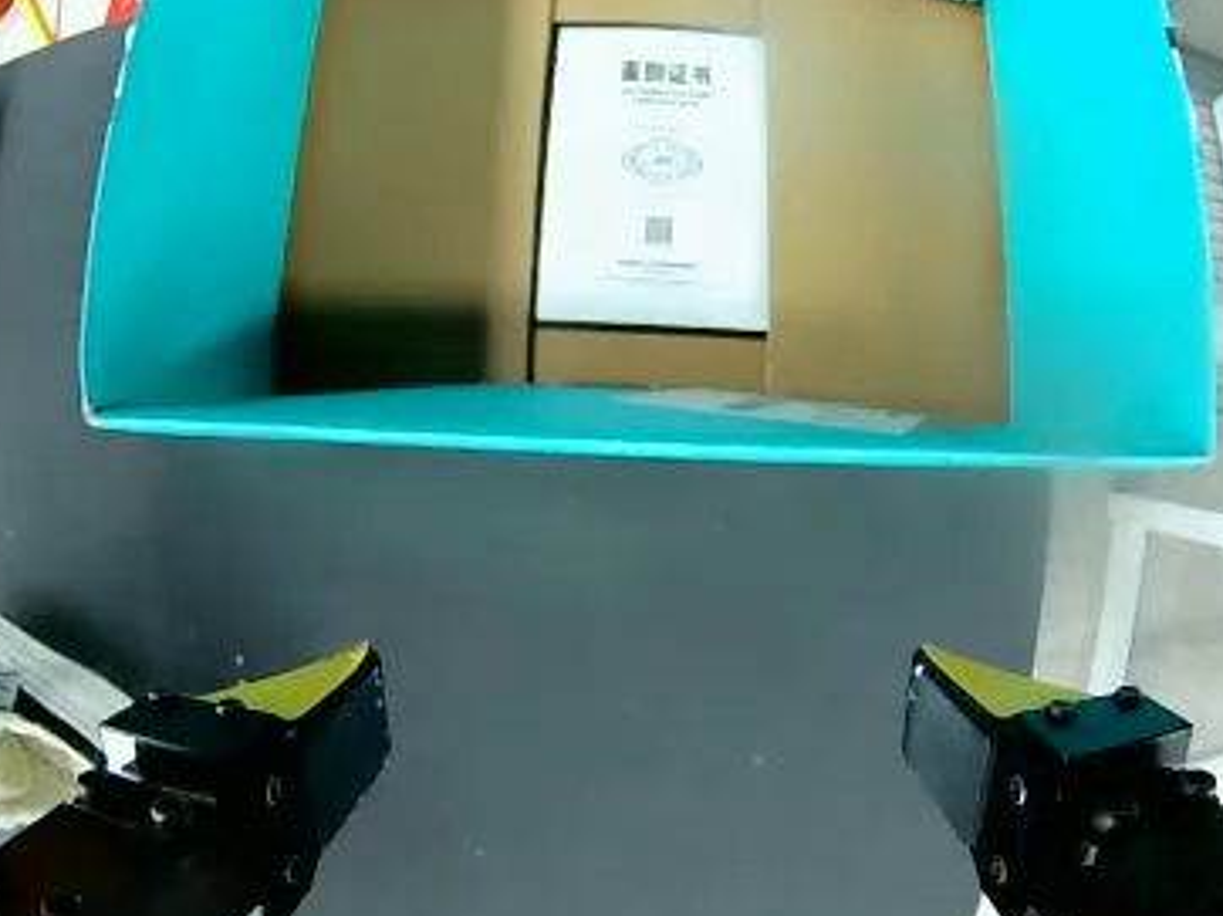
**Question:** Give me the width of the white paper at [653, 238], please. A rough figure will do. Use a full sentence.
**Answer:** To grasp the white paper at [653, 238], the gripper must open about 11 cm.

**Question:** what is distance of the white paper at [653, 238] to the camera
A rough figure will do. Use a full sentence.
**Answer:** The estimated depth of the white paper at [653, 238] from the camera is 35 cm.

